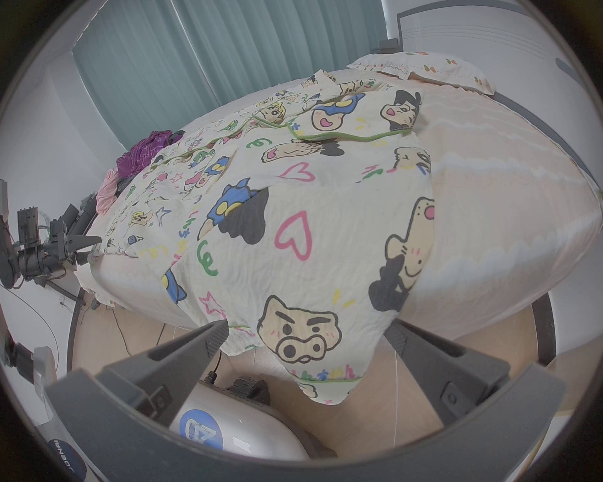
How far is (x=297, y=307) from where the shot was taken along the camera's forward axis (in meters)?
0.079

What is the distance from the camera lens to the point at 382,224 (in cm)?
7.3

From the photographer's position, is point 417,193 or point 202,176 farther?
point 202,176

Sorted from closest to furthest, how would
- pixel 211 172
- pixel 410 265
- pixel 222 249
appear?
pixel 410 265 → pixel 222 249 → pixel 211 172

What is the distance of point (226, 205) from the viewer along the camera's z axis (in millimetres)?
98

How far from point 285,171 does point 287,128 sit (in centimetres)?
7.2

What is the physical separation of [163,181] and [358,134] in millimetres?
248

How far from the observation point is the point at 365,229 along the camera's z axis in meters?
0.075

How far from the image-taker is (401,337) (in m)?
0.067

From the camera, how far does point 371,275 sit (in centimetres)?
7.1

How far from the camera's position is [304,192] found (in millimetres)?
85

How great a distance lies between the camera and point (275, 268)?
82 millimetres

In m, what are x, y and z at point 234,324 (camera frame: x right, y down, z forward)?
(-0.049, 0.061, 0.106)

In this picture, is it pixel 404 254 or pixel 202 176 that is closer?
pixel 404 254

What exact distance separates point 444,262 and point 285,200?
0.287 feet

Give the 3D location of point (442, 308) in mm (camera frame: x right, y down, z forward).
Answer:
(83, 40, 73)

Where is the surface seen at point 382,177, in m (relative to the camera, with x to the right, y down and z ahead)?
(0.043, -0.034, 0.078)

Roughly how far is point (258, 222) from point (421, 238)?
8.3 centimetres

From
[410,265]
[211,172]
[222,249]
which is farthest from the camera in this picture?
[211,172]

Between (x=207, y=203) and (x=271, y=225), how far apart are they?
7.1 centimetres

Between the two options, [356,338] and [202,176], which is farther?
[202,176]

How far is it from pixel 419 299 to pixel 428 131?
0.154 metres

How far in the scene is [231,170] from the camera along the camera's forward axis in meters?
0.126
